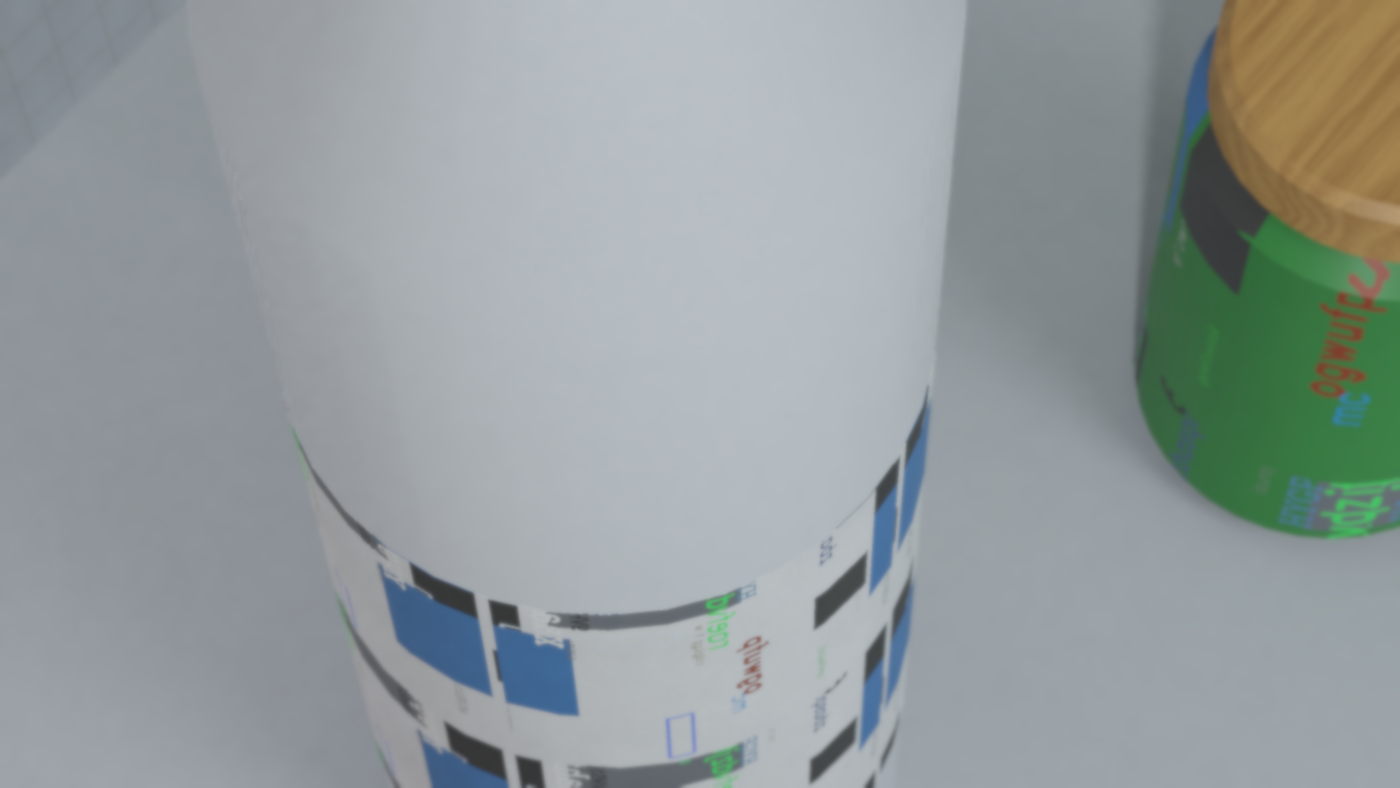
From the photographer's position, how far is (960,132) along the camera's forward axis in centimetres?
63.8

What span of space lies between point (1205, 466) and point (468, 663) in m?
0.19

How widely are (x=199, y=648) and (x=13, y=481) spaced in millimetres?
50

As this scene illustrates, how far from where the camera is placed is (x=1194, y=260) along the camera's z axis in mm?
543

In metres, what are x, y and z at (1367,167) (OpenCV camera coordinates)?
(0.101, -0.034, 0.503)

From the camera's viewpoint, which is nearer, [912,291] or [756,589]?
[912,291]

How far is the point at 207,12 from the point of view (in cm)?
36.5

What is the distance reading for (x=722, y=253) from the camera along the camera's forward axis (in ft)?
1.15

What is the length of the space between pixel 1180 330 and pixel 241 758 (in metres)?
0.18

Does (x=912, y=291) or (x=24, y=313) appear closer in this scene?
(x=912, y=291)

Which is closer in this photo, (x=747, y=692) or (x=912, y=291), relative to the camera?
(x=912, y=291)

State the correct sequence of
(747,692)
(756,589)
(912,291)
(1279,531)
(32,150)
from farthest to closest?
(32,150)
(1279,531)
(747,692)
(756,589)
(912,291)

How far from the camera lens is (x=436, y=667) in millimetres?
452

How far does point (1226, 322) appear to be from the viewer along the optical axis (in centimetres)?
54.3

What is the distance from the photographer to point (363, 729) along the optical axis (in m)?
0.58

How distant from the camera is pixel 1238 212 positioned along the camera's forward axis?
521 millimetres

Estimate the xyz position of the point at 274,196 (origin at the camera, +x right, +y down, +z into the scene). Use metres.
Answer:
(-0.046, -0.021, 0.359)

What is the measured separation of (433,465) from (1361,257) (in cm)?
18.3

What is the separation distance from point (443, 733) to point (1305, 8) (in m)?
0.18

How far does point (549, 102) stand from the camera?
1.109 feet

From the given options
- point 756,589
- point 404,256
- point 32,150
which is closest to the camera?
point 404,256

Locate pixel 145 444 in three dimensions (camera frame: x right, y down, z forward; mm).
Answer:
(-102, 9, 608)

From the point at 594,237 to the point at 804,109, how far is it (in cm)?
2.6
